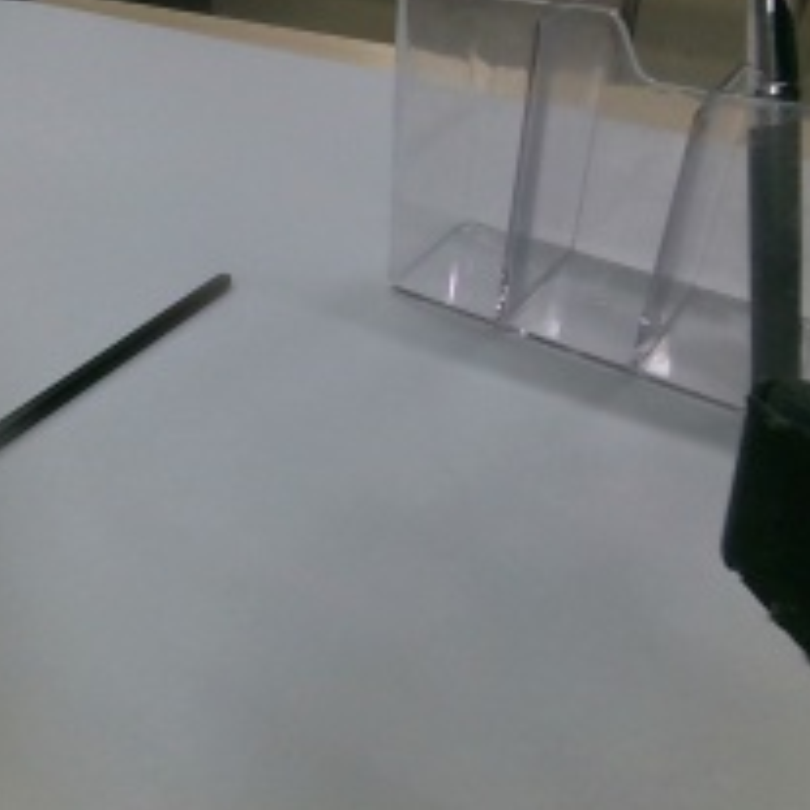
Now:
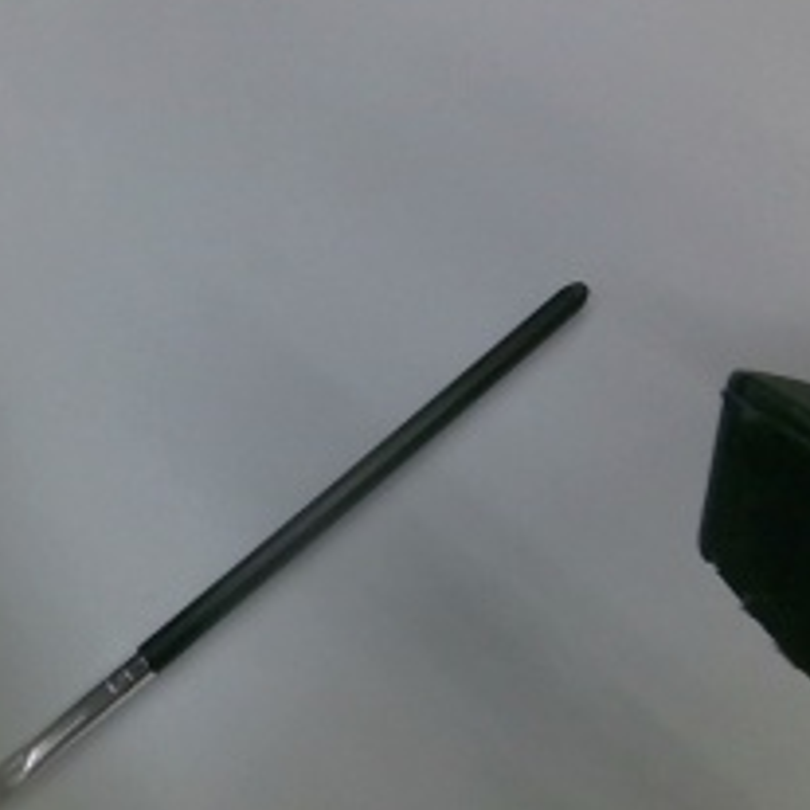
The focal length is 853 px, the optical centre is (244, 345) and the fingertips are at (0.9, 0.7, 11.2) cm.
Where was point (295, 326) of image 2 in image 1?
[51, 315]
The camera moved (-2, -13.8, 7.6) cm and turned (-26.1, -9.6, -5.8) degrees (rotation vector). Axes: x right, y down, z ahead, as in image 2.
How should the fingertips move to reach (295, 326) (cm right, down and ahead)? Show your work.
In image 1: (51, 315)
Lens distortion: small
Without the rotation = (51, 315) rotated by (26.1, 9.6, 5.8) degrees = (209, -120)
Shift in y = -120 - 326 = -446 px
Pixels from centre = -120 - 345 = -465 px
Depth = (focal length * move down - pixels from centre * move ahead) / shift = (853 * (-13.8) - (-465) * 7.6) / (-446) = (-11771.4 - (-3534)) / (-446) = -8237.4 / (-446) = 18.5 cm
Right of the camera = (x - centre x) * depth / focal length = (295 - 244) * 18.5 / 853 = 1.1 cm
Down from the camera = (y - centre y) * depth / focal length = (326 - 345) * 18.5 / 853 = -0.4 cm
Offset = (right, down, depth) - fingertips = (1.1, -0.4, 18.5) - (0.9, 0.7, 11.2) = (0.2, -1.1, 7.3) cm
Between the fingers? no
